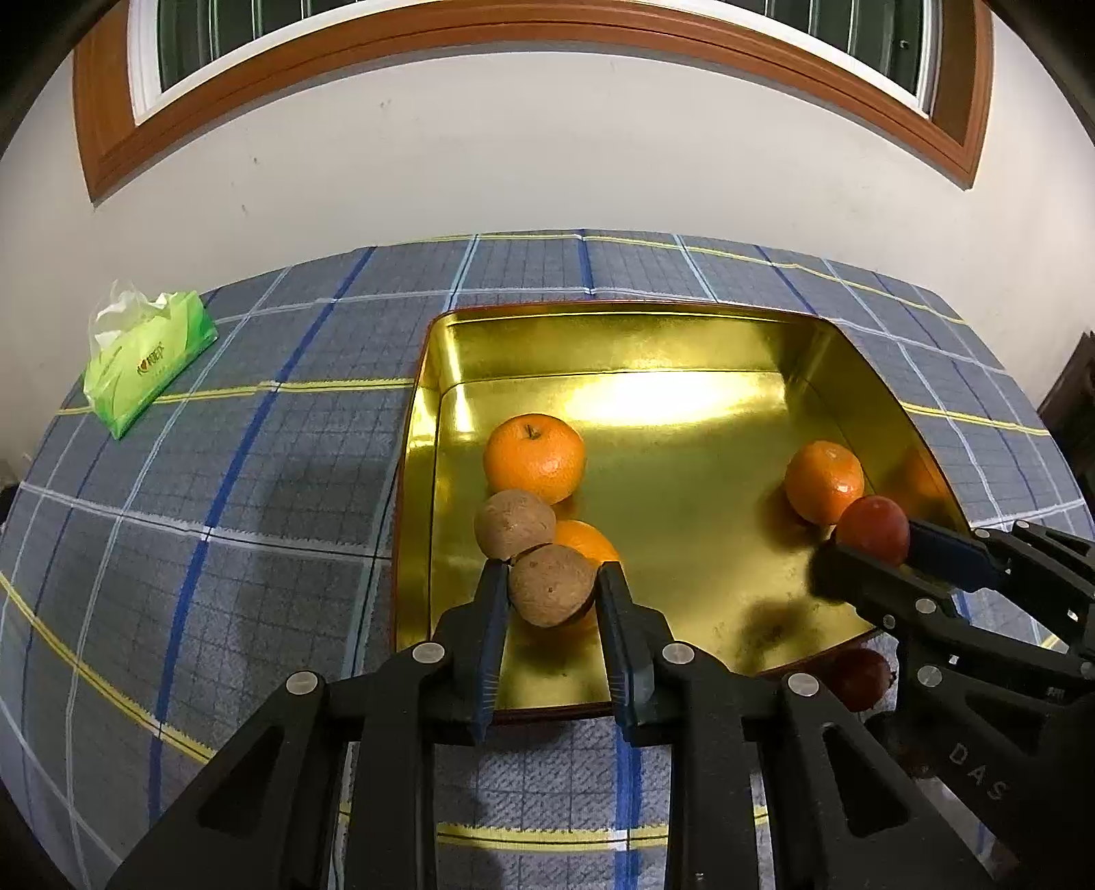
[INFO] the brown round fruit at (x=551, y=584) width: 2.2 cm
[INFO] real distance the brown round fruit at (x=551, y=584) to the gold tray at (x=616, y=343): 15.4 cm
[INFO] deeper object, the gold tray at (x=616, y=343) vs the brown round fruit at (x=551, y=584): the gold tray
